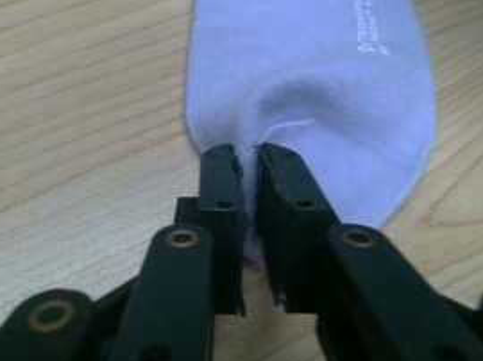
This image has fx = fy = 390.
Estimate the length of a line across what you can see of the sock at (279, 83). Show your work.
Real size: about 7.8 cm
Edge pixels: (188, 83), (432, 83)
Apparent size = 432 - 188 = 244 px
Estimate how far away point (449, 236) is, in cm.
11.3
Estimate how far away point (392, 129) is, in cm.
10.8
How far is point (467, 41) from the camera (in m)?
0.143
